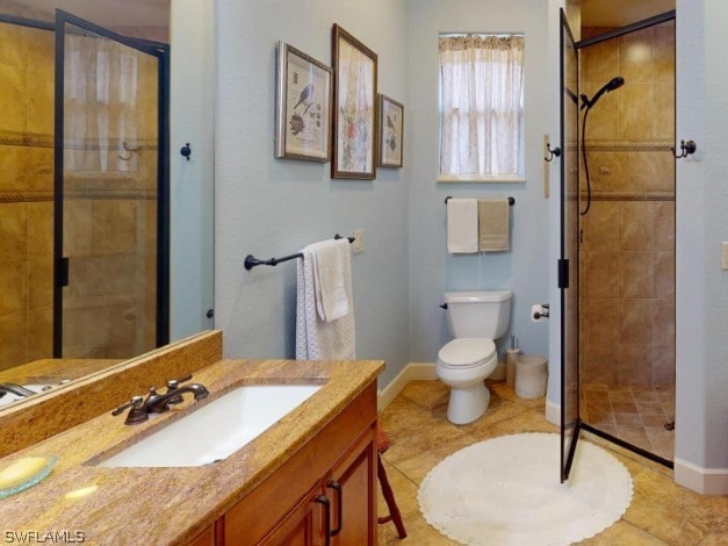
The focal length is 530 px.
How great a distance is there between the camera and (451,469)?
8.30 feet

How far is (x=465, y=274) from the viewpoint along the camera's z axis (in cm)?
381

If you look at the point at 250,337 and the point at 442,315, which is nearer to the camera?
the point at 250,337

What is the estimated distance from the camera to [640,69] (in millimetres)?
3477

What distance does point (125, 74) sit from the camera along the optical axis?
1.37 m

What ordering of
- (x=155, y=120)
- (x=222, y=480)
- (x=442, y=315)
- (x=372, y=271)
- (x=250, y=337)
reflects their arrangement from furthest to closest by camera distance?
(x=442, y=315), (x=372, y=271), (x=250, y=337), (x=155, y=120), (x=222, y=480)

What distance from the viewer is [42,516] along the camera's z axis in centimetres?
79

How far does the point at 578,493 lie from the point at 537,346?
1.58 metres

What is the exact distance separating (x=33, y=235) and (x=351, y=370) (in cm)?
85

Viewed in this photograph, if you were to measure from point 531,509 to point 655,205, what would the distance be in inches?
90.8

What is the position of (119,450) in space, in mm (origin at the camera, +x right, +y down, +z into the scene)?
(-494, 357, 1078)

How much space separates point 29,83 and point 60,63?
10 cm

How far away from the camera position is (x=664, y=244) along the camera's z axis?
355 centimetres

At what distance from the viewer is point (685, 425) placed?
2.32 metres

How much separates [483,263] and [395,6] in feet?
5.88

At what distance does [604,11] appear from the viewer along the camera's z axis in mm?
3373

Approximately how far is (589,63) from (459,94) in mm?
867

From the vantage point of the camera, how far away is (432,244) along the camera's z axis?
12.6ft

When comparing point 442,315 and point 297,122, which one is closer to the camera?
point 297,122

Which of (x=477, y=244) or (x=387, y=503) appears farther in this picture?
(x=477, y=244)

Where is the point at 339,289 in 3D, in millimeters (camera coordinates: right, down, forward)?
(-102, 71, 2242)

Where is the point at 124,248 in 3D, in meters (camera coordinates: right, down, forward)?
(-0.64, -0.07, 1.42)

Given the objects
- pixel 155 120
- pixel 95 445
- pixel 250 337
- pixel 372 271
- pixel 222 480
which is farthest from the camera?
pixel 372 271
